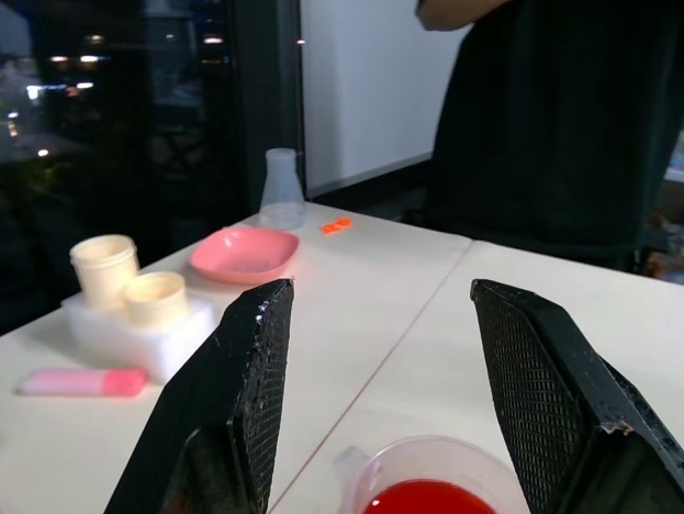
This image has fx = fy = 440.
Can you estimate how far the spot at pixel (517, 382) is from the spot at pixel (76, 311)? (in m) Return JSON. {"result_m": 0.486}
From the camera, how far is the spot at pixel (537, 460)? (in m) Return JSON. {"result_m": 0.070}
Quick one: the spot at pixel (517, 382) nearer the lens than the spot at pixel (421, 447)? Return JSON. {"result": true}
Give me the depth of the spot at pixel (76, 311). (in m) Return JSON. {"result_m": 0.450}
I'd like the distance from the camera to the spot at pixel (541, 365). (in m) Return JSON. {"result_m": 0.069}
